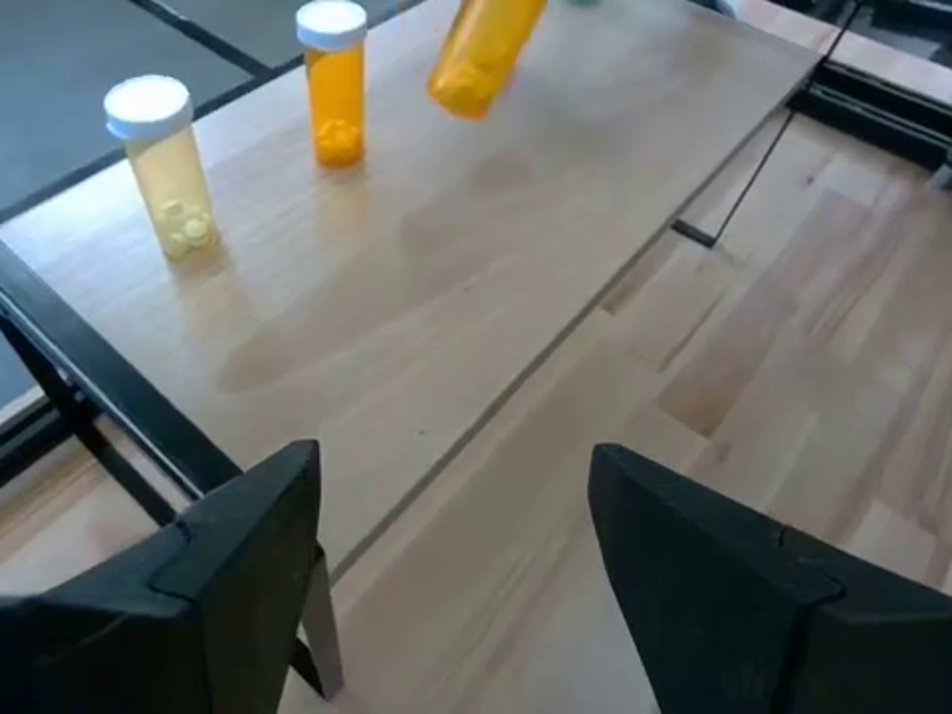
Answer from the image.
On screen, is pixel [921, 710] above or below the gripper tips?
Below
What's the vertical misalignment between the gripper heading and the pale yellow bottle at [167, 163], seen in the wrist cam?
45 millimeters up
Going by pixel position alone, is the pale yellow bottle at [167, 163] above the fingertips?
Yes
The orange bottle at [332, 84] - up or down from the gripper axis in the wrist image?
Up
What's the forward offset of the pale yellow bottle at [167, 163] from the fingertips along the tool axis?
Around 126 millimeters
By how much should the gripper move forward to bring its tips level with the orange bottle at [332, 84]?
Around 178 millimeters
